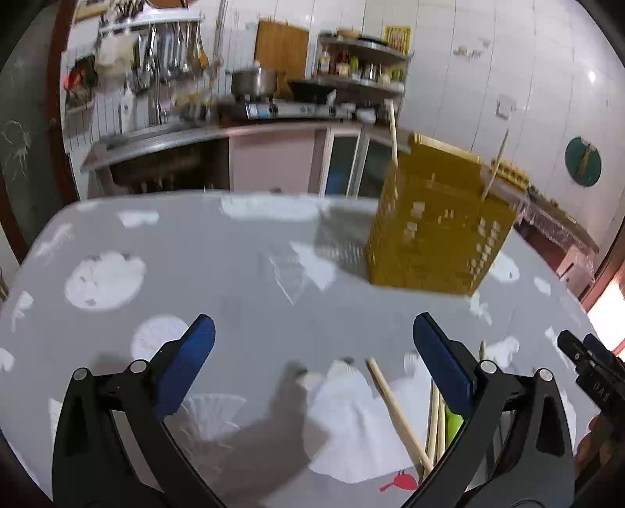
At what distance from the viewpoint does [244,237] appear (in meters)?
0.30

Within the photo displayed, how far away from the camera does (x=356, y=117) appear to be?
1.58 m

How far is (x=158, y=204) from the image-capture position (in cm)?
33.6

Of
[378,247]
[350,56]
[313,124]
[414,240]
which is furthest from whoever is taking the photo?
[350,56]

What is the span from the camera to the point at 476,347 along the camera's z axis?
8.19 inches

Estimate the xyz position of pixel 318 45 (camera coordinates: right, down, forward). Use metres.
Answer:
(0.051, -1.587, 1.380)

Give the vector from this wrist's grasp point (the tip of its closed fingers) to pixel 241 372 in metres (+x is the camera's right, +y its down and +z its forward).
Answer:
(-0.056, 0.064, 0.039)

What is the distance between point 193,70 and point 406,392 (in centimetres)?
153.2

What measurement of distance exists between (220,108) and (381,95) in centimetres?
132.6

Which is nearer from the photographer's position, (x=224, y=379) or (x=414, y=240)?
(x=224, y=379)

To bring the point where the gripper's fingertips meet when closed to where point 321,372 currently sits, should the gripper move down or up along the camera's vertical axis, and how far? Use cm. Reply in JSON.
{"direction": "down", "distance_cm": 6.7}

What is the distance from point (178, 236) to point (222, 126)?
815 millimetres

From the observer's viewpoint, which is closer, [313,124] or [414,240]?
[414,240]

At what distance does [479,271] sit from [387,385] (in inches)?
7.26

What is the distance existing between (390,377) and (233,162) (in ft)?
3.40

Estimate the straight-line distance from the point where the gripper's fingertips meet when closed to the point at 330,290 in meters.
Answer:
0.13

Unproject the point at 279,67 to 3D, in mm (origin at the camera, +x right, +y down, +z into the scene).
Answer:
(-224, -1251, 1313)

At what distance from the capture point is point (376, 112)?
1.72 meters

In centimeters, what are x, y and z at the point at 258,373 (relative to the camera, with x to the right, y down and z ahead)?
(-4.3, 9.9, 17.2)

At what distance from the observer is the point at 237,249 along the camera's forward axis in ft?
0.93

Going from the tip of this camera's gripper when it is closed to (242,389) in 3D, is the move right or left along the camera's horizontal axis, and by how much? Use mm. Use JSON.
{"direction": "left", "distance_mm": 53}

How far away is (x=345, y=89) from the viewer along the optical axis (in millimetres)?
1707

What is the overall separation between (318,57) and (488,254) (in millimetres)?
1945

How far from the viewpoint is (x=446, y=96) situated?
4.441 feet

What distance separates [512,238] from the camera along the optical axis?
1.448 feet

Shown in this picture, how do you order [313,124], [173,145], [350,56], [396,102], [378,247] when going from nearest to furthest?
[378,247] → [173,145] → [313,124] → [350,56] → [396,102]
